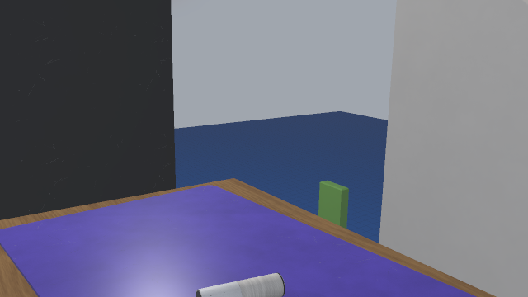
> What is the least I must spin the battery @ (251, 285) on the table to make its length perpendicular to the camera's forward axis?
~25 degrees.
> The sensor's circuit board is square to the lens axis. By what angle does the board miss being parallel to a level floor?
~77 degrees.
